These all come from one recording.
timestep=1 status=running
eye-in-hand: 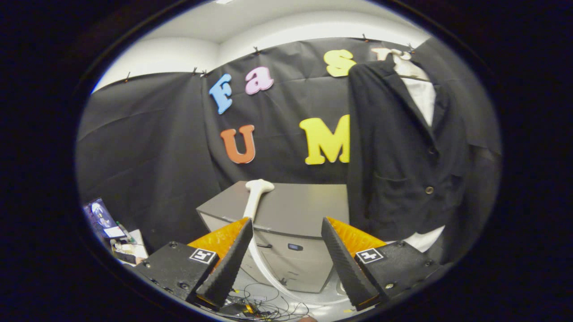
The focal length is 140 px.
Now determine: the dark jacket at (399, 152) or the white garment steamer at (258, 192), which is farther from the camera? white garment steamer
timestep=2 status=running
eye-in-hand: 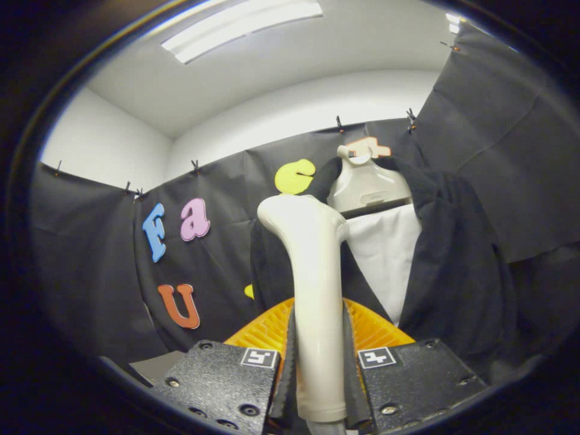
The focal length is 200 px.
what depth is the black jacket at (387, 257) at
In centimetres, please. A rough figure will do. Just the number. 23
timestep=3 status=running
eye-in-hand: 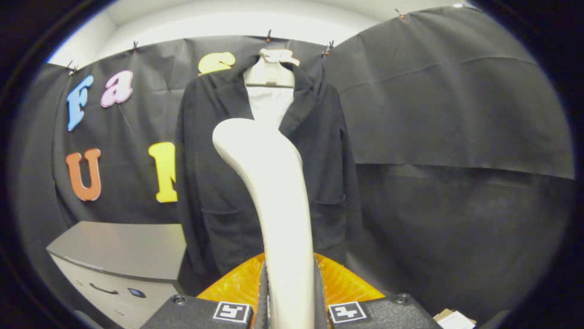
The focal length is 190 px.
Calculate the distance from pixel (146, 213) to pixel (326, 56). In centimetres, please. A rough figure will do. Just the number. 106
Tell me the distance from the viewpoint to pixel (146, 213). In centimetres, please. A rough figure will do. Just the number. 57
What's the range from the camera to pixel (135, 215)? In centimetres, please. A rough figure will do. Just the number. 55
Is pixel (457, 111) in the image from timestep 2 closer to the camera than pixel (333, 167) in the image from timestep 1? Yep.
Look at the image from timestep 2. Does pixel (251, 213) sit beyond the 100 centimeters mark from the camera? Nope.
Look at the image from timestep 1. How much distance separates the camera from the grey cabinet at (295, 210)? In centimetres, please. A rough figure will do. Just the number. 43
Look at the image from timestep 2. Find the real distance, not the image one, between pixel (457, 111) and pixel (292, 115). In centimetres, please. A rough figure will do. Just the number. 87
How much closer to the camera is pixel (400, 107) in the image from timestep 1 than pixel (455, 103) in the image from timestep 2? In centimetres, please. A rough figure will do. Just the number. 8
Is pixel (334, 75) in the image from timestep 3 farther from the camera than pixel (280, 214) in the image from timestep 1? Yep.
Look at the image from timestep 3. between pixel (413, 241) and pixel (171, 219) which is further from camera pixel (171, 219)
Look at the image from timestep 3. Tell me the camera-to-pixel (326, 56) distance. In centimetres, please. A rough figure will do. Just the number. 69
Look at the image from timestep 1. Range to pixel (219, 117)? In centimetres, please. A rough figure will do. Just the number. 95
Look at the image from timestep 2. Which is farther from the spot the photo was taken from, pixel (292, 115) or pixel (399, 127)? pixel (292, 115)
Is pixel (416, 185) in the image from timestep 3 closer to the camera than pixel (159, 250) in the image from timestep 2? Yep.
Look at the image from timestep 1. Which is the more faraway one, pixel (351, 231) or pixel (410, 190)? pixel (410, 190)
